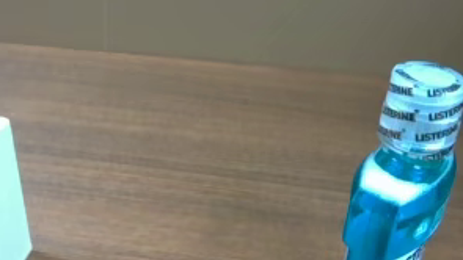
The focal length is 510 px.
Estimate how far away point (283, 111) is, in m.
0.529
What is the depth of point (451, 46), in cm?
59.8
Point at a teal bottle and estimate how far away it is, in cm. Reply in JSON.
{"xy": [404, 177], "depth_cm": 21.0}
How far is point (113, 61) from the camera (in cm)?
61.5
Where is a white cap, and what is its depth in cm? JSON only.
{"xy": [429, 88], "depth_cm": 20.0}
